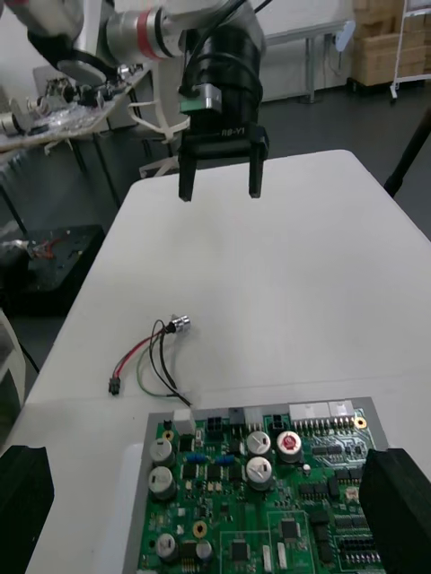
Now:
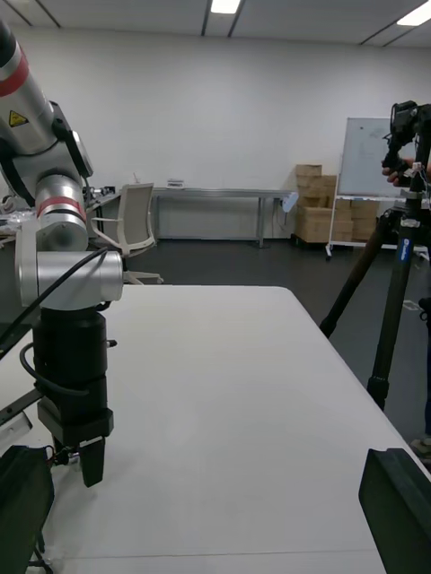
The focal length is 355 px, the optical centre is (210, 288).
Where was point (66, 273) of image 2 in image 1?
moved
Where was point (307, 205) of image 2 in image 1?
[367, 36]
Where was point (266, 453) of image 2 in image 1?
[337, 309]
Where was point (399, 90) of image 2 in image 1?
out of view
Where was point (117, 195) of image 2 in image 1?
[145, 71]
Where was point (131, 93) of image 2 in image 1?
out of view
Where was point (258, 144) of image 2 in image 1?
out of view
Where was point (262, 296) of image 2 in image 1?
[321, 163]
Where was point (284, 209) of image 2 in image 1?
[337, 47]
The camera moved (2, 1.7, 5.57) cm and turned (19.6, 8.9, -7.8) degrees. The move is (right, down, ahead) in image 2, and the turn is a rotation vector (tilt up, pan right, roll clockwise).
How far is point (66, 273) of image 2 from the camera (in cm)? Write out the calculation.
Same point in image 1: it moved, so can't triangulate
Depth by eye ≈ 35.4 cm
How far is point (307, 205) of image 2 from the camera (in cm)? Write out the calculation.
Same point in image 1: (367, 36)
Lens distortion: small
With the camera's turn undone = (367, 36) rotated by (-19.6, -8.9, 7.8) degrees = (306, 210)
Parallax in y = 210 - 205 = 5 px, too small to triangulate
Depth by eye ≈ 507.7 cm
